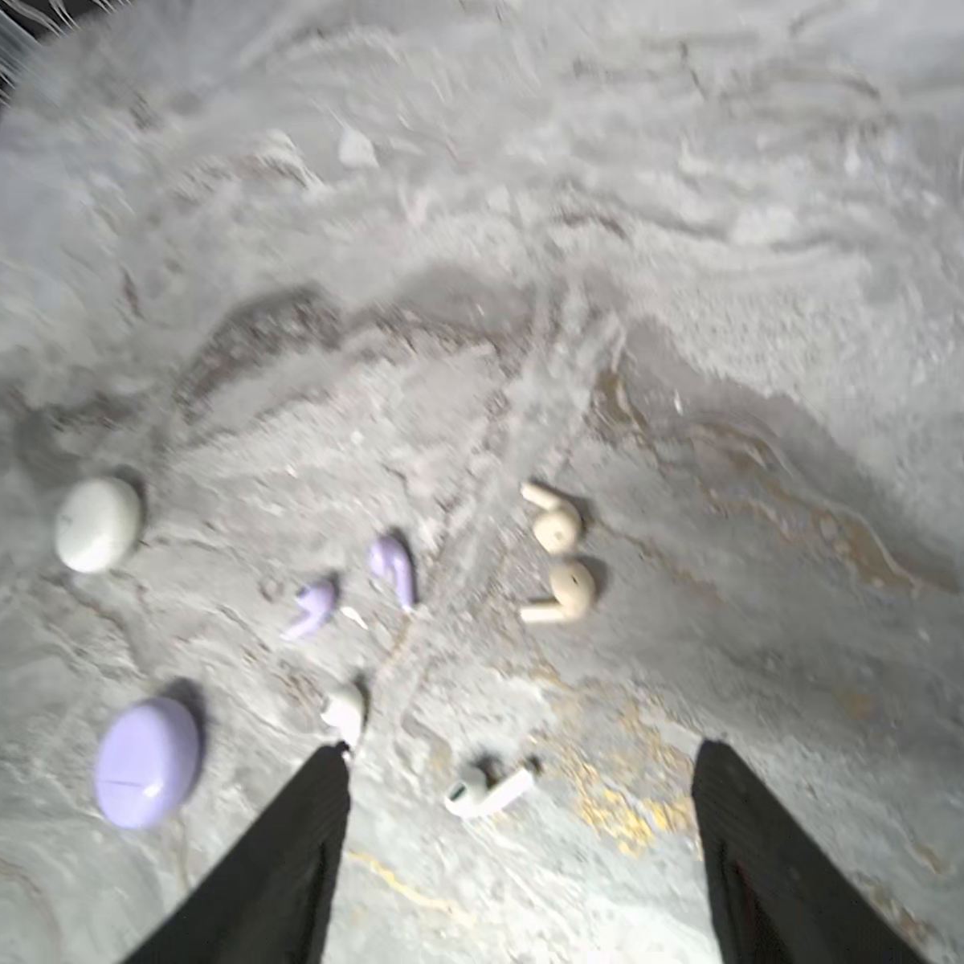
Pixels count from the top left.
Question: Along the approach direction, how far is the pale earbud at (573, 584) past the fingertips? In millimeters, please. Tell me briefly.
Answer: Close to 100 mm.

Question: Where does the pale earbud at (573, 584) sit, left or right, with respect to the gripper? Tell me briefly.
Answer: It's right for the pale earbud at (573, 584).

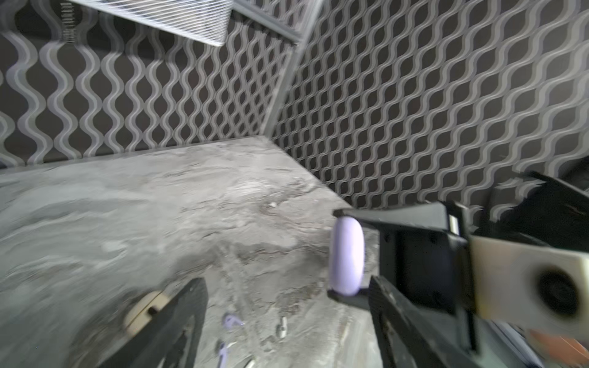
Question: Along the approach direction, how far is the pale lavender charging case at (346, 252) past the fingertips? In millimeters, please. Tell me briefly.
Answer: Close to 36 mm.

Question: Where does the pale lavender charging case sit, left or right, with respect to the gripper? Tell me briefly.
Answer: It's right for the pale lavender charging case.

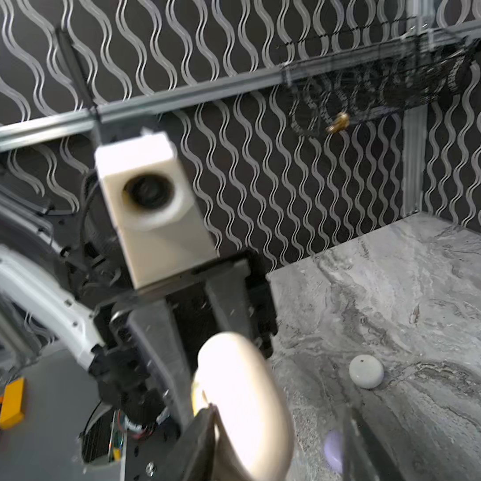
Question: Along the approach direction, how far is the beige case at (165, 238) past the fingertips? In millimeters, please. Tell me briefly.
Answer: Close to 82 mm.

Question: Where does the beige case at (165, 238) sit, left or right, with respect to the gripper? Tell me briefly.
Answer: It's left for the beige case at (165, 238).

